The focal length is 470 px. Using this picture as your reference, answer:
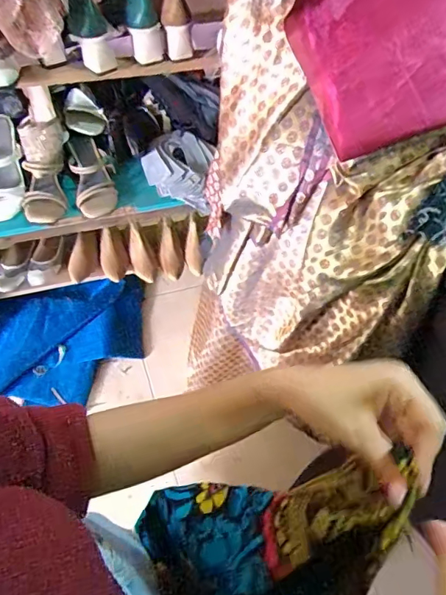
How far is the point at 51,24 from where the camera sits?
2.371 ft

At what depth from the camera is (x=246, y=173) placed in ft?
2.371

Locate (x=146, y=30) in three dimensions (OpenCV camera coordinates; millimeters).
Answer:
(-138, -480, 843)

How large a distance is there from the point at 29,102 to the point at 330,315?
2.389ft

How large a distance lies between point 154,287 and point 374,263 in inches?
39.25

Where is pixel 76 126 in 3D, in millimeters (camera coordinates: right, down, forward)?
(-312, -366, 998)

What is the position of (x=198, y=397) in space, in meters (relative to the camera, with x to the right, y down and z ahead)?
(-0.020, 0.079, 0.376)

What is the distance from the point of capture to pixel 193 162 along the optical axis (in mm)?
1055

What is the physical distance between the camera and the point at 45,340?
137.2 cm

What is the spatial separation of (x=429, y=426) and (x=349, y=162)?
42.1 centimetres

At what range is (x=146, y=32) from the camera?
847 millimetres

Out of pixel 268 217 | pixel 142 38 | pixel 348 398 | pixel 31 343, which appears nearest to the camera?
pixel 348 398

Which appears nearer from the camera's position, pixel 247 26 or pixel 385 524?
pixel 385 524

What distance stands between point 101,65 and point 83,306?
2.424ft

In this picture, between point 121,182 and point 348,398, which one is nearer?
point 348,398

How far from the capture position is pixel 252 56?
0.721 m

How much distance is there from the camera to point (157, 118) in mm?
1084

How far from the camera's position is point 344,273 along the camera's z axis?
2.253ft

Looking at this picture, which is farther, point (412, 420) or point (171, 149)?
point (171, 149)

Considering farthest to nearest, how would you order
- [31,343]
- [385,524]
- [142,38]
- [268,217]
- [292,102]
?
1. [31,343]
2. [142,38]
3. [268,217]
4. [292,102]
5. [385,524]

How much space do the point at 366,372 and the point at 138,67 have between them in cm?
77.8

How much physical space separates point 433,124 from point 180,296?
111.2 cm

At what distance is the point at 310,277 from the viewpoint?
2.350 feet
